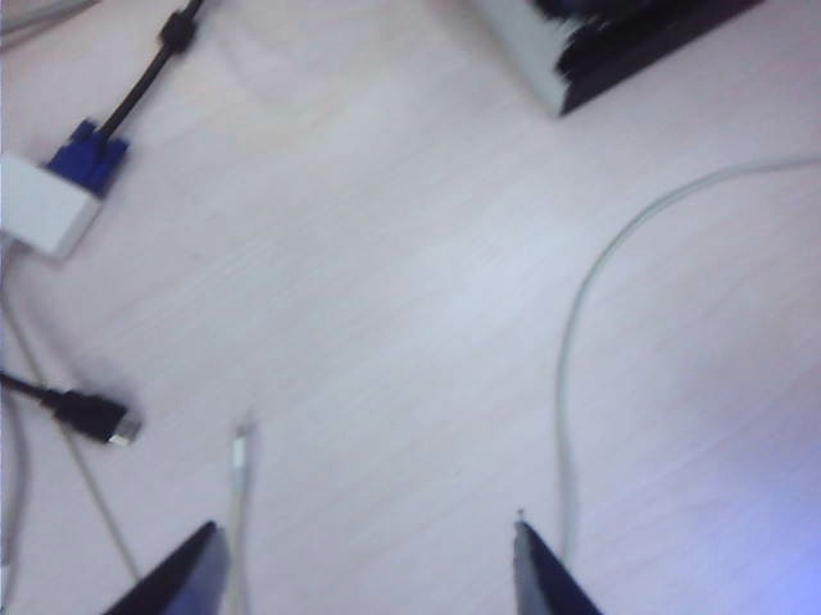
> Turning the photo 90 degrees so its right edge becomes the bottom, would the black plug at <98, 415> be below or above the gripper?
above
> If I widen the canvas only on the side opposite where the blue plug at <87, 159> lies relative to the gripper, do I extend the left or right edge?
right
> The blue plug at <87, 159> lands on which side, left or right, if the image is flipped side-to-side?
right
